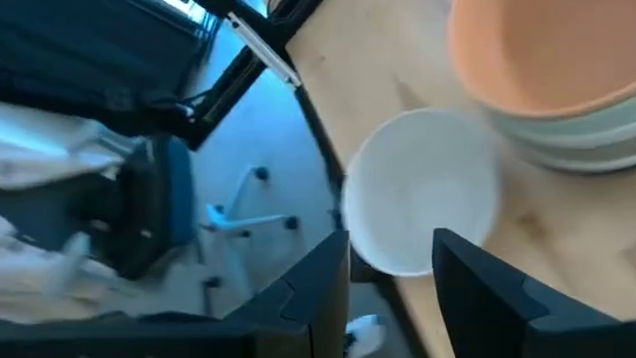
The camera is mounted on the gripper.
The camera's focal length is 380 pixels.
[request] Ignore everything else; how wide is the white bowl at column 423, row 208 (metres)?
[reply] 0.146 metres
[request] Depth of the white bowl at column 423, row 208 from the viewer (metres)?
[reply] 0.396 metres
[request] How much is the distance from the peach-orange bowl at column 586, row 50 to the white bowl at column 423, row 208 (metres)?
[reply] 0.202 metres
